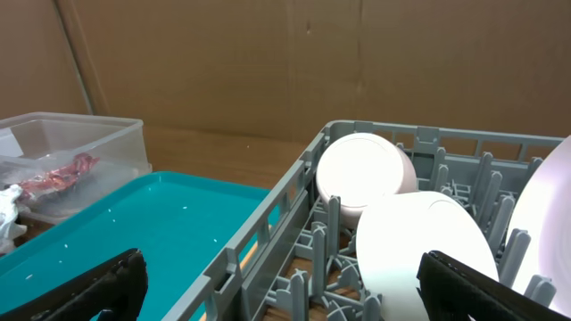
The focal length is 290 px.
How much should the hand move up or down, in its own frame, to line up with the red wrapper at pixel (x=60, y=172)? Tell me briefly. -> Go 10.9 centimeters down.
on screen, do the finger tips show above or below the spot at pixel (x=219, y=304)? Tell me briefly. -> The finger tips appear above the spot at pixel (x=219, y=304) in the picture.
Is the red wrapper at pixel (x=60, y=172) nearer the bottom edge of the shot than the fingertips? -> No.
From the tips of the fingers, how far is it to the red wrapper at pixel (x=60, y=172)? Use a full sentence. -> The red wrapper at pixel (x=60, y=172) is located 42.8 centimeters from the end effector's fingertips.
